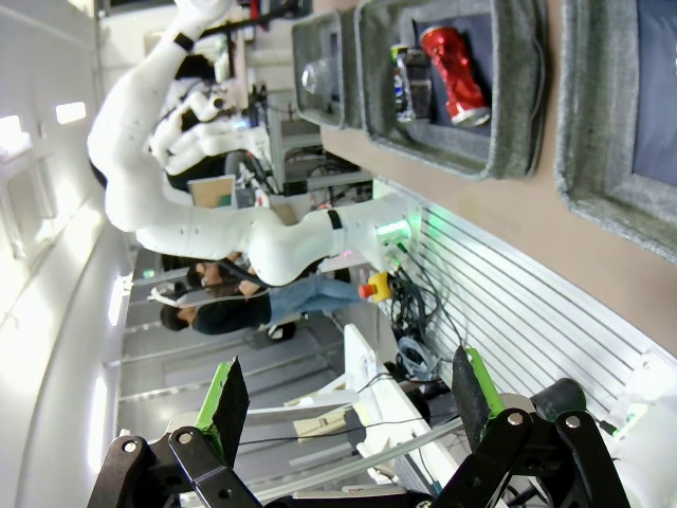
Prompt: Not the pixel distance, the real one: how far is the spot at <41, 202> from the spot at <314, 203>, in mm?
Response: approx. 2334 mm

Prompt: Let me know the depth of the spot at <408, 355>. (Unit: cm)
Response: approx. 101.4 cm

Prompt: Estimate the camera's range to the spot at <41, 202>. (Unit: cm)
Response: approx. 255.6 cm

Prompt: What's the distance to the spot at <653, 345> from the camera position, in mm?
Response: approx. 377 mm

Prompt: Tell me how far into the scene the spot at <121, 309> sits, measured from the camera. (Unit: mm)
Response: approx. 4404 mm

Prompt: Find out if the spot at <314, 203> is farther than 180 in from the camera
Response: nope

